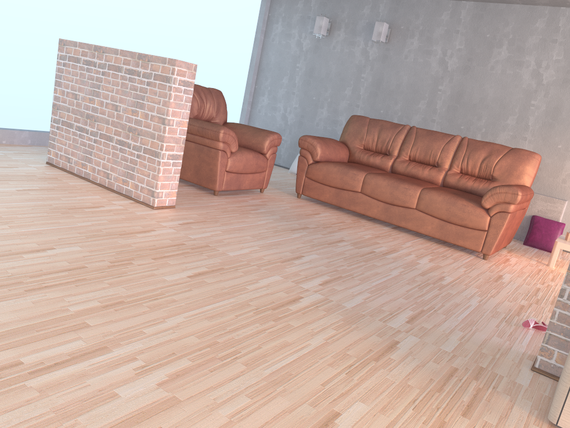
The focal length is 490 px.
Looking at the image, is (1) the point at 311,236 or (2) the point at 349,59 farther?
(2) the point at 349,59

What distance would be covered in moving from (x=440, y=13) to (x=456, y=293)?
4110mm

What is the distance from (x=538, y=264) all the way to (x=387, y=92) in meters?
2.94

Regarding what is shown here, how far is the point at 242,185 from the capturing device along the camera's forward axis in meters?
4.68

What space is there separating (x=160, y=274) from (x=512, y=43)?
4.89 metres

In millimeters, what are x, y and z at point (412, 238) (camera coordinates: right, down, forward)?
(1134, 220, 4381)

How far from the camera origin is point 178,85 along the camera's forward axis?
3415 mm

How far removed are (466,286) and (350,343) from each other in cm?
150

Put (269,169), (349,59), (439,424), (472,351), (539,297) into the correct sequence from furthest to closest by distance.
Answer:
(349,59) → (269,169) → (539,297) → (472,351) → (439,424)

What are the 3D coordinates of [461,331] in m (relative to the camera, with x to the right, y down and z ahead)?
(0.89, 0.59, 2.49)

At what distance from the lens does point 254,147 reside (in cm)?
486

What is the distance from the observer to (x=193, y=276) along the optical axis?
2.48 meters

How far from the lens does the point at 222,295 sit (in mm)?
2319

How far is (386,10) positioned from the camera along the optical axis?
6266 millimetres

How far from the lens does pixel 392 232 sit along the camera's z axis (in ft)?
14.6

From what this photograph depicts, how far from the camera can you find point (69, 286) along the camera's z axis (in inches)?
82.0

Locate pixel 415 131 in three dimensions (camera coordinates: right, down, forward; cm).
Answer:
(138, -87, 520)

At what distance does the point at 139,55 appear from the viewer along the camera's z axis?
11.6 ft

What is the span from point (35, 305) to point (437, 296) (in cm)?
216

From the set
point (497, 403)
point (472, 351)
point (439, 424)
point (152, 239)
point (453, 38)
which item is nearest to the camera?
point (439, 424)

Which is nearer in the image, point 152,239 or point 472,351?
point 472,351

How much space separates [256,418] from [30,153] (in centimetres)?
402

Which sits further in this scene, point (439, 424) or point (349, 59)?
point (349, 59)
